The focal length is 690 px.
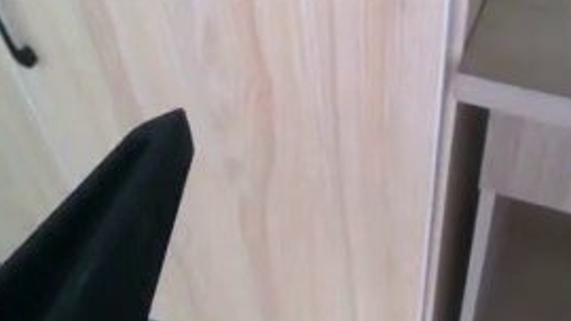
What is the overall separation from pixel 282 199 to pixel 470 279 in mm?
223

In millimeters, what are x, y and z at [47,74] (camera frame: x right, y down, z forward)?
(-230, -83, 724)

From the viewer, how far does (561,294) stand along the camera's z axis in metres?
0.977

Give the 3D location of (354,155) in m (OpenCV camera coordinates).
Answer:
(0.063, -0.003, 0.622)

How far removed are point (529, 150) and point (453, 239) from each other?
0.202 m

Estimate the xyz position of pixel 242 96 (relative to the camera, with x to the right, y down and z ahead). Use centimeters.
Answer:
(-3.6, -5.6, 62.5)

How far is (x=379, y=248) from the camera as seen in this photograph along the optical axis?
713 millimetres

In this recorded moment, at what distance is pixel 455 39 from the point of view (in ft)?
1.642

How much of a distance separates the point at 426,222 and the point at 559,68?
212 millimetres

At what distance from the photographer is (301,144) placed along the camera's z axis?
642 millimetres

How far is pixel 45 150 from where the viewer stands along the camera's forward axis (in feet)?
2.766

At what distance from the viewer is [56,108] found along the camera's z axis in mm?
763

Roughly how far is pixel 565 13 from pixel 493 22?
0.203 feet

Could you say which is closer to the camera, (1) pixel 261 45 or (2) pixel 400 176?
(1) pixel 261 45

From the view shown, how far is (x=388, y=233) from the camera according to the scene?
0.689 meters

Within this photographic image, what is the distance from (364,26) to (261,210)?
0.968 feet

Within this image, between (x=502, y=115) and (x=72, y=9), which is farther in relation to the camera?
(x=72, y=9)

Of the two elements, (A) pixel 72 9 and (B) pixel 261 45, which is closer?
(B) pixel 261 45

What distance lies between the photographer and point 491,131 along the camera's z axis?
1.801 ft

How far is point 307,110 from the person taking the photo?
604 millimetres

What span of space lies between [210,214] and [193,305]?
25.7 centimetres
